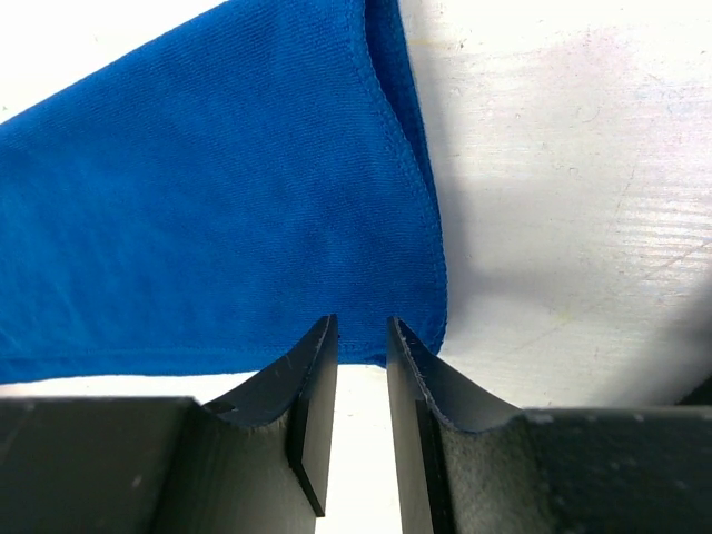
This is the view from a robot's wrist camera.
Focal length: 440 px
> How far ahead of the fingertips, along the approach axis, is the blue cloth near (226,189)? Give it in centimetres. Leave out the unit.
5.6
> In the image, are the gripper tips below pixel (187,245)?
yes
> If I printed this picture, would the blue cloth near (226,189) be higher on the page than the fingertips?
yes
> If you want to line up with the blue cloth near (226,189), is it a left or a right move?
left
